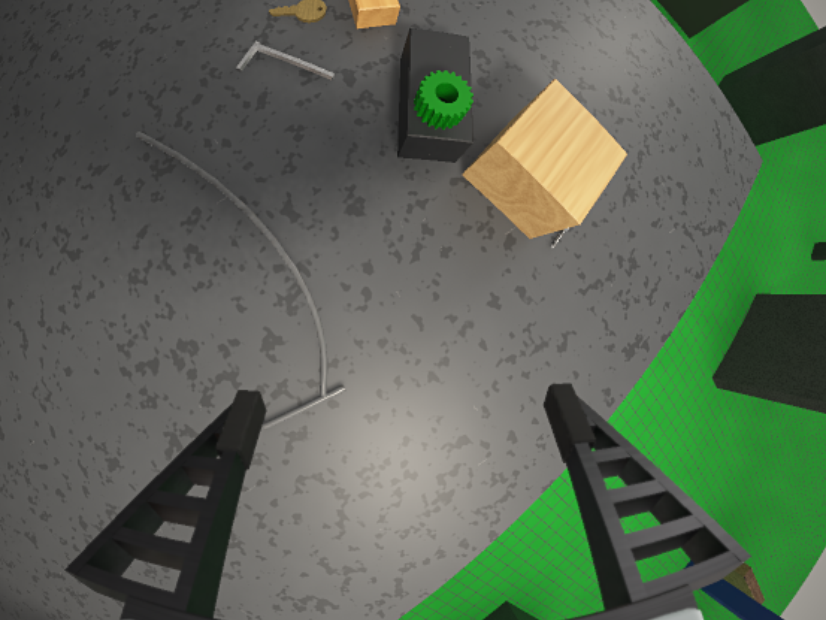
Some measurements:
Query: Would the gripper still be short of the hex key at pixel (283, 57) after advancing 41 centimetres in the direction it points?
Result: nope
Query: how far forward along the gripper's pointing direction is the cube at pixel (547, 163) relative to the finger tips
Give it in centimetres.
Result: 13.4 centimetres
Query: Suppose you drive the end effector forward by 40 centimetres. Would you still come up short of the gear?
Result: nope
Query: In the left-right direction, how far is the cube at pixel (547, 163) from the fingers, in centimetres?
Result: right 7.8 centimetres
